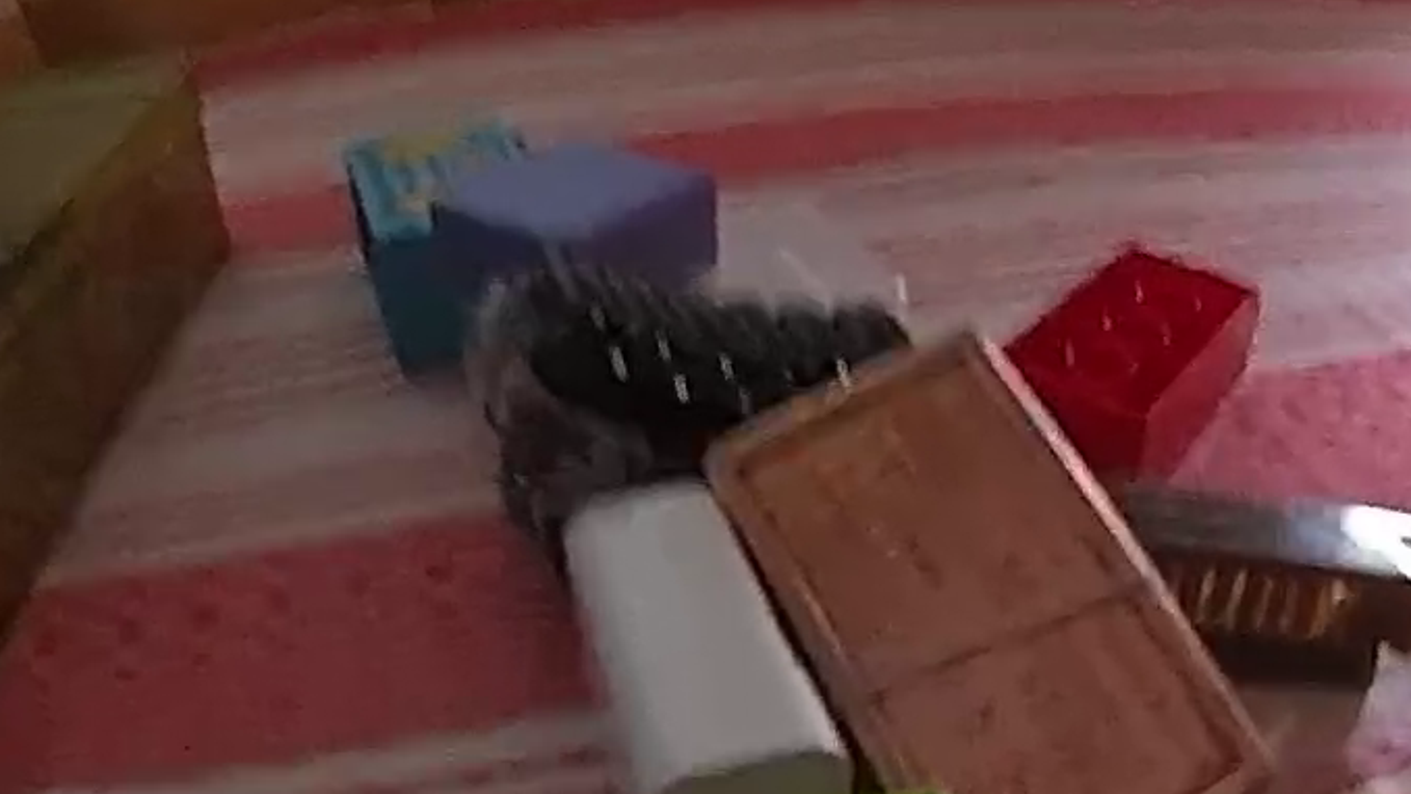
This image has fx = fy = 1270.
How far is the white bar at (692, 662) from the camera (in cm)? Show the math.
Physical span ≈ 2.1 cm
Edge pixels: (602, 689), (786, 636)
Span in the image = √((786 - 602)² + (689 - 636)²) = 191 px
Depth = focal length × physical span / span in the image = 1270 × 2.1 / 191 = 14.0 cm
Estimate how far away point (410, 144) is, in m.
0.28
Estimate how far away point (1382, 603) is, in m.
0.17
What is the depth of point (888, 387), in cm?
16.6
